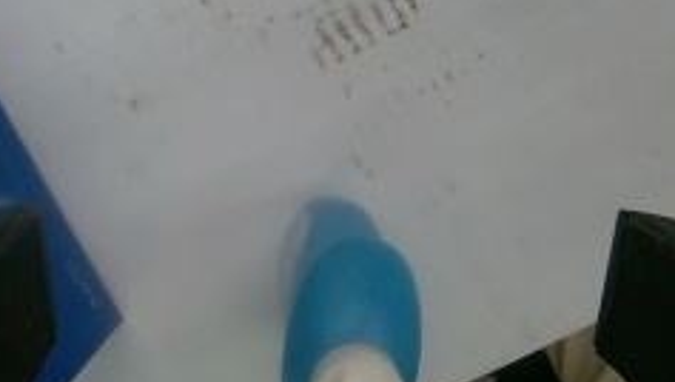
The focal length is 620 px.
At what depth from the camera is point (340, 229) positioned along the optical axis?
1.240ft

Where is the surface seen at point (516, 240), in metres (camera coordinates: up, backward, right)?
(-0.031, -0.401, 0.110)

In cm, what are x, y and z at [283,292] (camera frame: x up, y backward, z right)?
(-6.3, -38.4, -3.4)

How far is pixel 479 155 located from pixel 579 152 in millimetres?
61

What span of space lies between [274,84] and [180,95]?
0.186 ft

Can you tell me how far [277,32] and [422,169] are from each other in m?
0.121

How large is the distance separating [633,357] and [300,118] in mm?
294

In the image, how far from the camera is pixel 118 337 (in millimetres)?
374

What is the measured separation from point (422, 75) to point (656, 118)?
14.6 centimetres

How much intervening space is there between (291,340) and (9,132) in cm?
23.0

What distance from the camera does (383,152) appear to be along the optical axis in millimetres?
383

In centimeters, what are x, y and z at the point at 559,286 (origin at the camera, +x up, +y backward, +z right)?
(-6.0, -40.8, 13.8)

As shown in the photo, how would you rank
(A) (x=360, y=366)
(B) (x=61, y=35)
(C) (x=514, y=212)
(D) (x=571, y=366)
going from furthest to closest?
(D) (x=571, y=366) > (C) (x=514, y=212) > (B) (x=61, y=35) > (A) (x=360, y=366)

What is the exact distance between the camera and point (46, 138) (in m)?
0.356

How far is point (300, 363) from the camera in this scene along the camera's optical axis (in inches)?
8.38

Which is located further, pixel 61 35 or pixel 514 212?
pixel 514 212

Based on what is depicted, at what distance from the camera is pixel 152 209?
0.369m

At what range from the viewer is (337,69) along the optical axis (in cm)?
37.3

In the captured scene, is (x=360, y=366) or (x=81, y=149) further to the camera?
(x=81, y=149)

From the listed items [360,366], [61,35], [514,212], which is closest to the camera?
[360,366]

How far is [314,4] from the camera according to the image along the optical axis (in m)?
0.367

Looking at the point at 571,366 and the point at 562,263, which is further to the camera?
the point at 571,366

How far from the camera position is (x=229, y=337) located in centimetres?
38.3
